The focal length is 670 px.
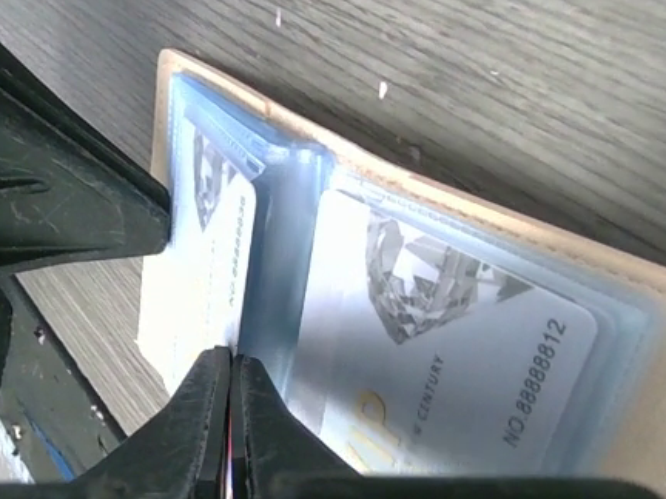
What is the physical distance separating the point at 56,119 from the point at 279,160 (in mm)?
67

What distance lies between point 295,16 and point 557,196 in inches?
2.83

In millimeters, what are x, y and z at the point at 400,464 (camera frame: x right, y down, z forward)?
(13, 44, 137)

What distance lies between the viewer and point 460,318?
0.408ft

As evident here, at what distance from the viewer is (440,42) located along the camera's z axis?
0.423 ft

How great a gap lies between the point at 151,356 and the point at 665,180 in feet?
0.485

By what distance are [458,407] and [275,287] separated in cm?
5.0

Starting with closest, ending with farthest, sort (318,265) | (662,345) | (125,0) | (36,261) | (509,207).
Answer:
(662,345) < (509,207) < (318,265) < (36,261) < (125,0)

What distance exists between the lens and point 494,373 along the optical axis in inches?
4.77

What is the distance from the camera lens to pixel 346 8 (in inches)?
5.61

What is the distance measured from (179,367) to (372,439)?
0.224 feet

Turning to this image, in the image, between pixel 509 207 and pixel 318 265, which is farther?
pixel 318 265

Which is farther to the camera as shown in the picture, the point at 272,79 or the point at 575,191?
the point at 272,79

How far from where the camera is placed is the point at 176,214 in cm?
17.9

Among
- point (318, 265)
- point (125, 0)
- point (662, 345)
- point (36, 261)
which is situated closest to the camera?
point (662, 345)

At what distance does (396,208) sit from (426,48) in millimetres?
31

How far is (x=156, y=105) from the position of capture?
192mm

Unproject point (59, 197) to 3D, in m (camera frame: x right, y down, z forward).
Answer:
(-0.071, -0.014, 0.166)

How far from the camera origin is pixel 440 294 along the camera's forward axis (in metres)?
0.126

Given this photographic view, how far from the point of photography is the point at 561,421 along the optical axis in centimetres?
11.5

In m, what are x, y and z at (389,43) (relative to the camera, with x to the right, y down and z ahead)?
(0.010, -0.040, 0.137)

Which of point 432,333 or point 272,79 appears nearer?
point 432,333

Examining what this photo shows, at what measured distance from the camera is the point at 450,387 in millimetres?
128
